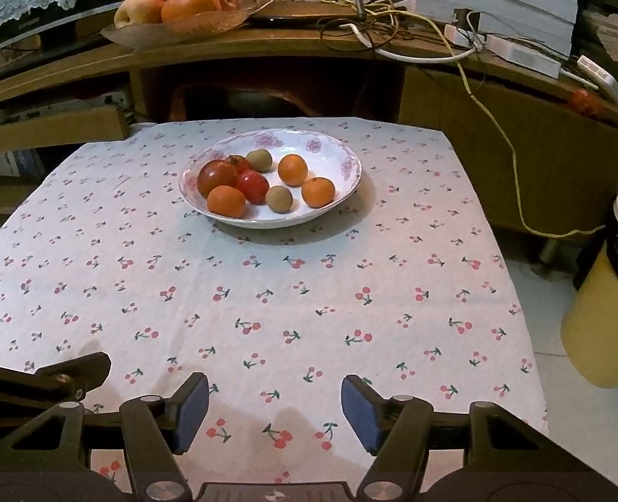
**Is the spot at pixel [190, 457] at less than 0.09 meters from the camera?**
No.

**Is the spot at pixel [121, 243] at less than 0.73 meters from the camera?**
Yes.

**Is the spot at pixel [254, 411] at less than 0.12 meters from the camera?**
No.

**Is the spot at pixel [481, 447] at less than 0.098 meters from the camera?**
Yes.

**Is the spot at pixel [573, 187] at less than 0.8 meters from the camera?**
Yes.

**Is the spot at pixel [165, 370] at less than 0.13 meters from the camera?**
No.

